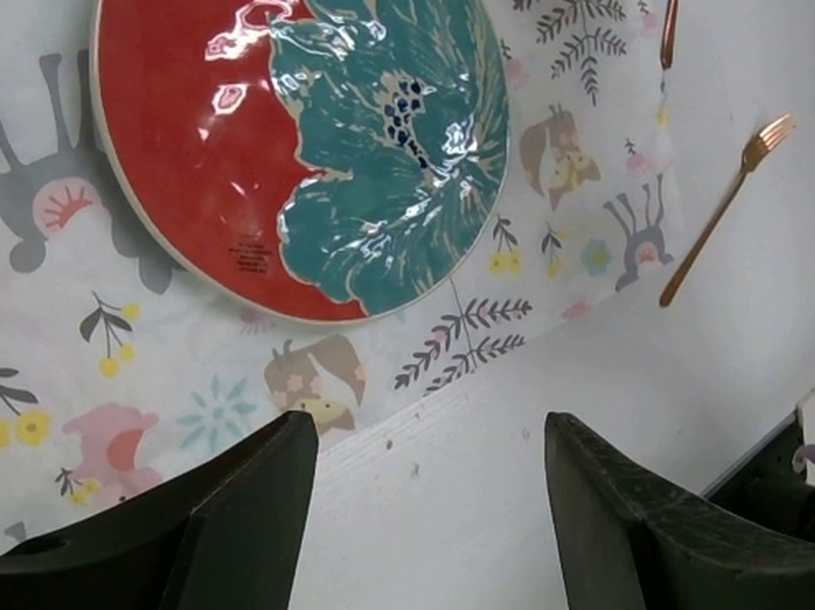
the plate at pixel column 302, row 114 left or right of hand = left
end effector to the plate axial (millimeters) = 208
